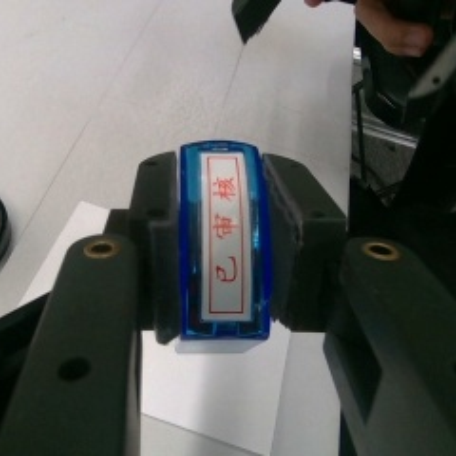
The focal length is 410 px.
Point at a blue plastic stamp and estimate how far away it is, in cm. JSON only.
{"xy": [225, 240], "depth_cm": 9.3}
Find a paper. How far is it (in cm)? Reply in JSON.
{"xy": [211, 394], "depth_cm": 21.2}
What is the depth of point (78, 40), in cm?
35.6
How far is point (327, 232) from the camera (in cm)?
8.4
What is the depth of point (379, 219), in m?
0.331
